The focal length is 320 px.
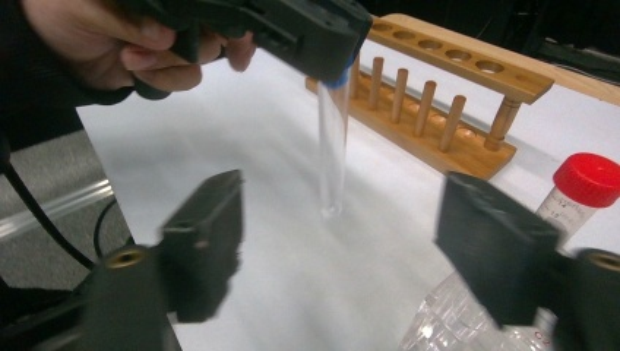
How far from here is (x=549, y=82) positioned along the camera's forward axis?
0.247 meters

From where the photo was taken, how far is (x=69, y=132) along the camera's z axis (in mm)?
1227

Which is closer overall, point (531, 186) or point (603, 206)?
point (603, 206)

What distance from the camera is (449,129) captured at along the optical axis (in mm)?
278

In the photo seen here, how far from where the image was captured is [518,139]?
1.088 feet

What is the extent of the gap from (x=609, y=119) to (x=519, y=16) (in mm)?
1421

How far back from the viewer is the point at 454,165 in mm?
285

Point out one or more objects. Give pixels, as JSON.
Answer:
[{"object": "rack", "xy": [446, 95]}, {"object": "tube", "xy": [332, 146]}]

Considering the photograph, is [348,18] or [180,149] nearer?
[348,18]

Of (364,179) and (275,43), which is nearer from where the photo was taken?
(275,43)

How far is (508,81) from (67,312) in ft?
1.361

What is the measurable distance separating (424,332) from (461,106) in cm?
17.6

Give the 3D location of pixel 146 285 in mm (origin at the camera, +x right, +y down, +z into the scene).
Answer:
(-33, 22, 64)

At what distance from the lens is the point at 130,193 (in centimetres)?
29.3

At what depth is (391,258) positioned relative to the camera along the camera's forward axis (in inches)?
9.42

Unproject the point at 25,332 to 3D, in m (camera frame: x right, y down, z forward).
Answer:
(-0.228, 0.127, 0.255)

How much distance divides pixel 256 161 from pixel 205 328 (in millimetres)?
161

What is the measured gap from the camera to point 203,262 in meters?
0.077
